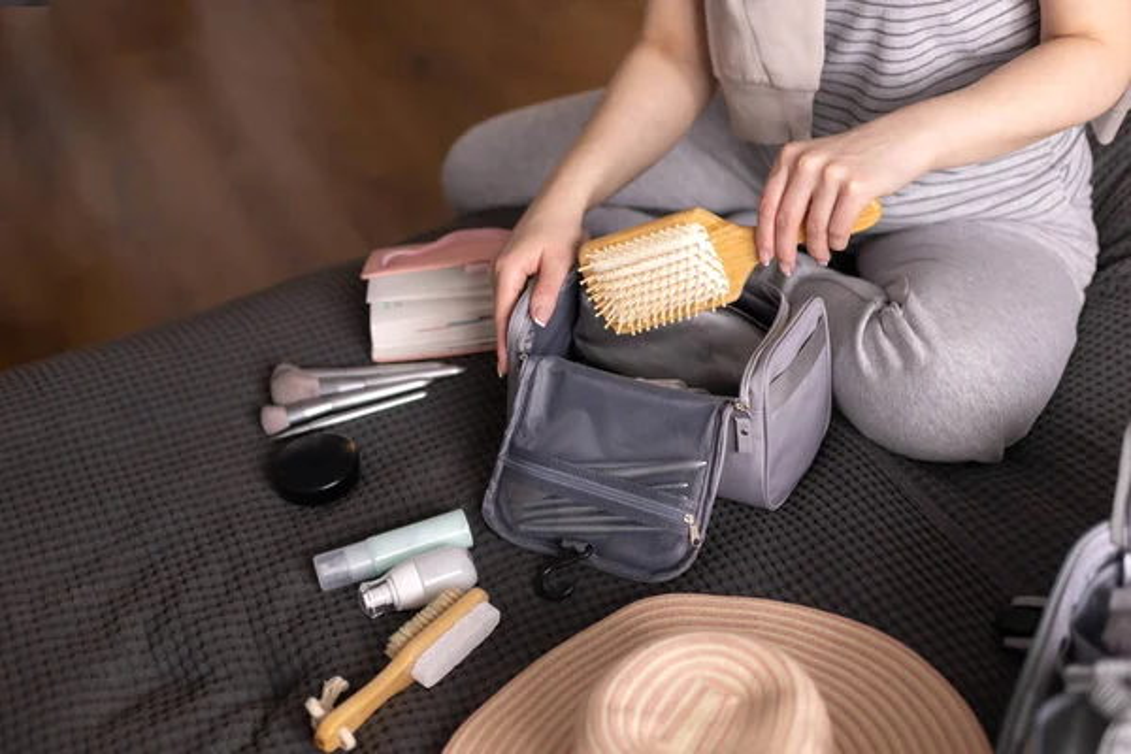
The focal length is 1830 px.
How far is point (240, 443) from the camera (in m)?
1.586
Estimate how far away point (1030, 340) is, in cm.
146.0
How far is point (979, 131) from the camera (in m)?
1.379
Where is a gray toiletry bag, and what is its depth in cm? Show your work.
Pixel: (653, 426)
Edges: (487, 491), (830, 359)
Size in pixels = √((830 − 487)² + (491 − 359)²) = 368 px
Actual size ≈ 28.6 cm
Distance = focal length × actual size / size in pixels = 1830 × 28.6 / 368 = 142.2 cm
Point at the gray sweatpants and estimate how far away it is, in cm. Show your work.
Pixel: (890, 319)
Edges: (477, 127), (1060, 370)
Size in pixels = √((1060 − 477)² + (370 − 127)²) = 632 px
Actual size ≈ 51.5 cm
Distance = focal length × actual size / size in pixels = 1830 × 51.5 / 632 = 149.1 cm
